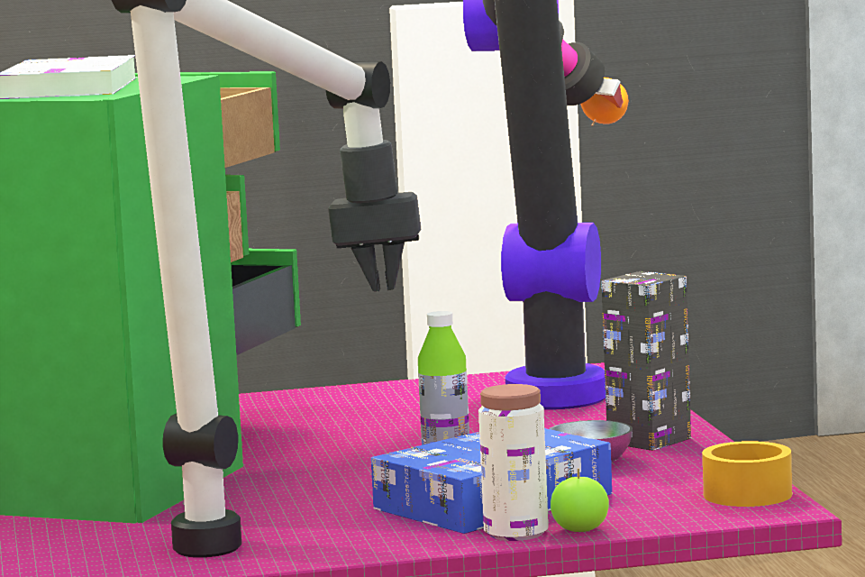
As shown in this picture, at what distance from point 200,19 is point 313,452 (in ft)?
2.182

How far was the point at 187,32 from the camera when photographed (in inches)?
203.43

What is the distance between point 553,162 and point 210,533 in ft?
2.533

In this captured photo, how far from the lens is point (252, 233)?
5.268 metres

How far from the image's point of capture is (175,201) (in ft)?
8.378

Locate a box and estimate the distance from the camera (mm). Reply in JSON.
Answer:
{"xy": [647, 357], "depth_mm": 2969}

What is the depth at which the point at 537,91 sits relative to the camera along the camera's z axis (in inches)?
122.93

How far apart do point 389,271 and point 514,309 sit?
4.547 ft

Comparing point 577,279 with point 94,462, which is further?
point 577,279

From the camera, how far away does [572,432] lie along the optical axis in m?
2.975

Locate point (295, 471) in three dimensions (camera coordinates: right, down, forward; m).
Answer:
(-0.157, 0.210, 2.972)

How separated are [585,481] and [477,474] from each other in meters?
0.116

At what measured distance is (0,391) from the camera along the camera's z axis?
2808 mm

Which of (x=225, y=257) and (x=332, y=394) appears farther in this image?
(x=332, y=394)

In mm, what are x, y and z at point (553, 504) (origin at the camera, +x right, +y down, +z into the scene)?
(124, 222, 2646)

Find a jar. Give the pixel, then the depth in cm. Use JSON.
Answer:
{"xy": [513, 462], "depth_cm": 261.5}

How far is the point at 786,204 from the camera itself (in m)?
5.588

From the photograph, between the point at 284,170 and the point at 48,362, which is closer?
the point at 48,362

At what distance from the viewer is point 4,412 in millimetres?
2810
